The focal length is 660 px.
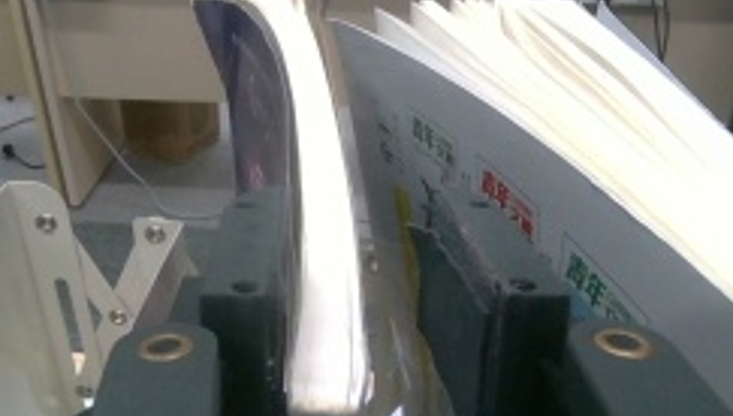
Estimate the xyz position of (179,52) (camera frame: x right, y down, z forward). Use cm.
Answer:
(-43.4, -35.9, 147.3)

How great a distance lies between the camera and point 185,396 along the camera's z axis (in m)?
0.058

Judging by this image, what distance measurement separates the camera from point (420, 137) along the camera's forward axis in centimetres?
17.7

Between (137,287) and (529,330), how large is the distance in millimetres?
267

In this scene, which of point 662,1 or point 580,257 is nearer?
point 580,257

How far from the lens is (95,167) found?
177.2cm

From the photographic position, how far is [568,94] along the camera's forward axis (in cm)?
14.4

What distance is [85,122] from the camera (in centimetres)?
168.7

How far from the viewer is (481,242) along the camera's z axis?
0.085 m

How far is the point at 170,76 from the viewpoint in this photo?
1.509 m

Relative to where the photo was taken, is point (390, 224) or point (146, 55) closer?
point (390, 224)

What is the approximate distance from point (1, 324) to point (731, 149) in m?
0.273

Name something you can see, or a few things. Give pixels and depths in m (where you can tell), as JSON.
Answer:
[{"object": "purple-covered book", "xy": [303, 179]}, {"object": "white plate", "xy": [4, 321], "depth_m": 0.273}, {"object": "thicker book", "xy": [628, 197], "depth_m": 0.109}]

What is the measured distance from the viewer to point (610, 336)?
7.2 centimetres

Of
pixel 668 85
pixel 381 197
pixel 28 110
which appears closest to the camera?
pixel 668 85

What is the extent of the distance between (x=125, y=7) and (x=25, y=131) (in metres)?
0.883

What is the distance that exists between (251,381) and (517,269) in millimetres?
33

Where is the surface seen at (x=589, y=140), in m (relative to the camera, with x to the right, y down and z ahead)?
(0.041, -0.013, 0.126)
